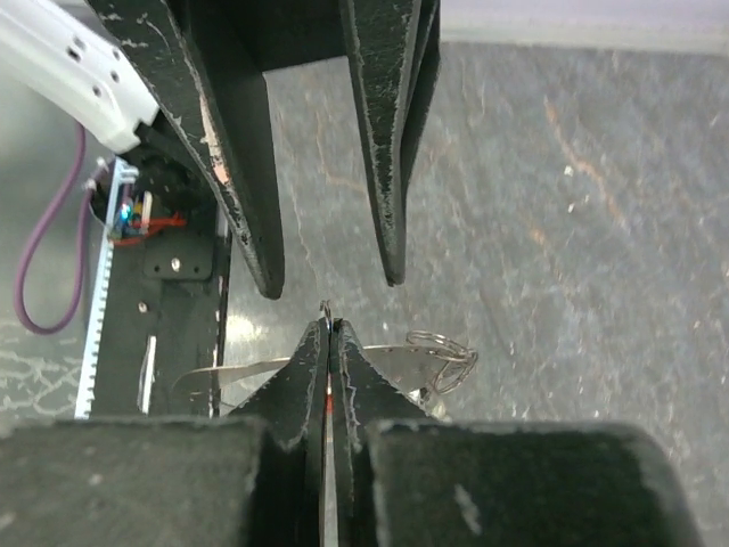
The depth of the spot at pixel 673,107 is 63 centimeters.
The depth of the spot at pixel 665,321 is 54 centimeters.
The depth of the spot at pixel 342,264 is 52 centimeters.
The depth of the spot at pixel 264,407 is 8 centimeters.
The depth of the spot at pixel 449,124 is 59 centimeters.
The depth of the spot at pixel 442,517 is 3 centimeters.
